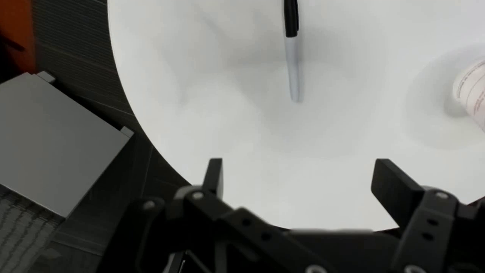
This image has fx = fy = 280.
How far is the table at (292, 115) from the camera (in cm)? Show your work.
True span ≈ 46.3 cm
Edges: (135, 115), (465, 115)
Apparent span = 465 - 135 = 330 px
Depth = focal length * true span / apparent span = 280 * 46.3 / 330 = 39.3 cm
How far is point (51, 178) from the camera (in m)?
0.997
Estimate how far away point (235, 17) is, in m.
0.332
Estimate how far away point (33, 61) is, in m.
1.204
